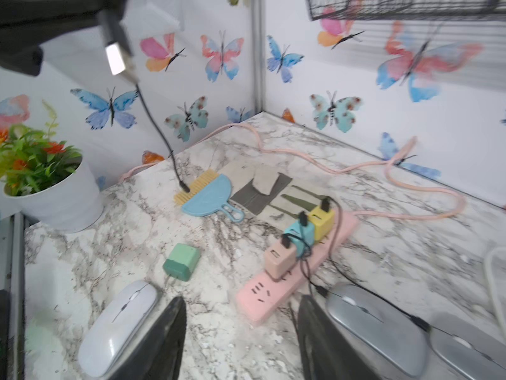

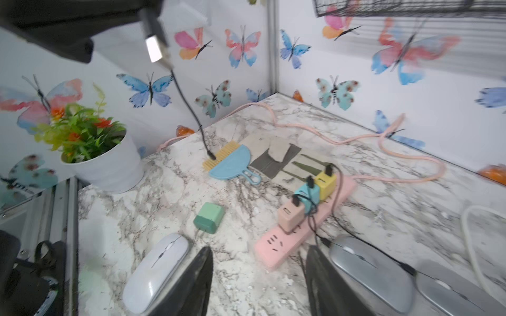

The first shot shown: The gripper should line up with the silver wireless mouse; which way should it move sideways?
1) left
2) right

2

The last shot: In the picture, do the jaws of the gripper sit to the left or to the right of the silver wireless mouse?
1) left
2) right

1

